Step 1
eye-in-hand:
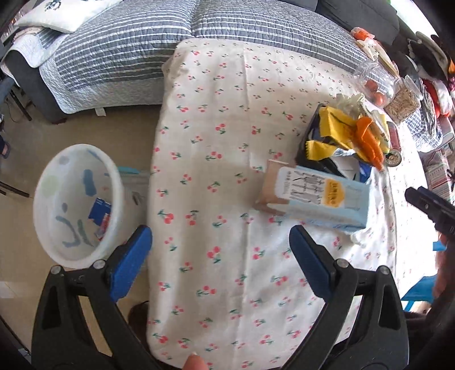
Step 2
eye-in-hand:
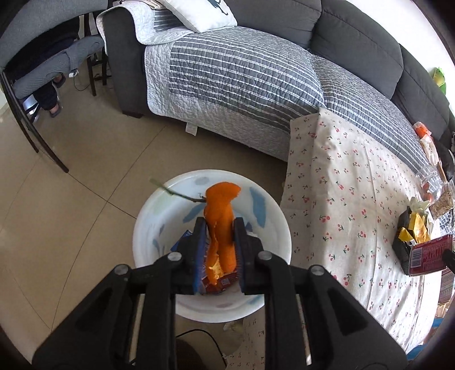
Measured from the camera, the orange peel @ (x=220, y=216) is one hundred eleven millimetres away.
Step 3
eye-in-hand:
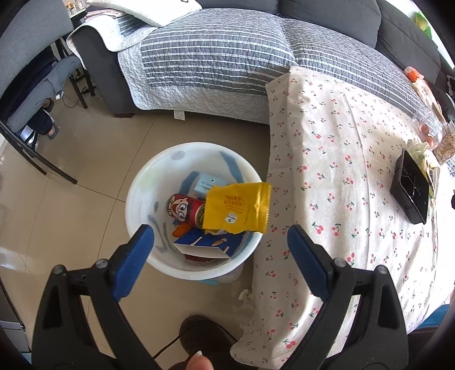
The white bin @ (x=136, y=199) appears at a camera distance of two hundred twenty-five millimetres.
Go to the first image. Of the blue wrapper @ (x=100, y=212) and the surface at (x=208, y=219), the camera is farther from the blue wrapper @ (x=100, y=212).
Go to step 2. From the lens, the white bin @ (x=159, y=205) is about two hundred seven millimetres away.
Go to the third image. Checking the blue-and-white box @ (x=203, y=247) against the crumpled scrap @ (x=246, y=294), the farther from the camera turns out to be the crumpled scrap.
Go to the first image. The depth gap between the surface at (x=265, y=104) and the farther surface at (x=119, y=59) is eighty-five millimetres.
